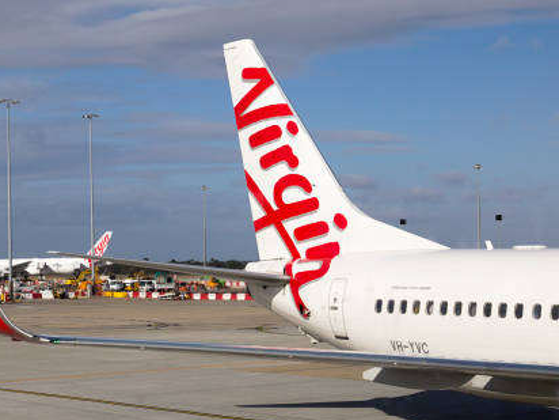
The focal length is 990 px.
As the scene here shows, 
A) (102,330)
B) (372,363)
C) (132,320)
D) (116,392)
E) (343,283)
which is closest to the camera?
(372,363)

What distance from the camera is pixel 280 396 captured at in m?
27.1

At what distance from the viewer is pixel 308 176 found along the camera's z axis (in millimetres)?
24668

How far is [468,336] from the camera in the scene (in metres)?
20.1

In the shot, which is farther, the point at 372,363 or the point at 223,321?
the point at 223,321

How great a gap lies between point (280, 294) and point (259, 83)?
214 inches

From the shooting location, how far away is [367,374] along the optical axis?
64.0 ft

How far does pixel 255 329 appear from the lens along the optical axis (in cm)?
5332

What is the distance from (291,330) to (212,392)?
24177 millimetres

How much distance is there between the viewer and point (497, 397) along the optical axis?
61.4ft

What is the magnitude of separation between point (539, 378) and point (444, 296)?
15.6 ft

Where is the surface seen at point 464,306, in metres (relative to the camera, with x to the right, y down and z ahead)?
(3.75, 1.95, 20.34)

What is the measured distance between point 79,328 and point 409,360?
41.0 metres

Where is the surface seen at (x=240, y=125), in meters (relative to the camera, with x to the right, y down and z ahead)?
(-1.01, -2.19, 25.83)

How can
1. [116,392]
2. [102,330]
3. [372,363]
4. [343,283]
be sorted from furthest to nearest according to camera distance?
[102,330] > [116,392] > [343,283] > [372,363]

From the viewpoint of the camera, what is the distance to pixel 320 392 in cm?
2798

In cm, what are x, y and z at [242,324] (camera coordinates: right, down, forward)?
(-221, 672, 5867)

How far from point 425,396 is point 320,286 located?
5.49m

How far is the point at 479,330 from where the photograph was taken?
1992 cm

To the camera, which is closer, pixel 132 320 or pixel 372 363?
pixel 372 363

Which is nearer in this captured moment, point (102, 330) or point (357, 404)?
point (357, 404)

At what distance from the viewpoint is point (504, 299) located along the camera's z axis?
19.6 m

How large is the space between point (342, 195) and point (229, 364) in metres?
12.6
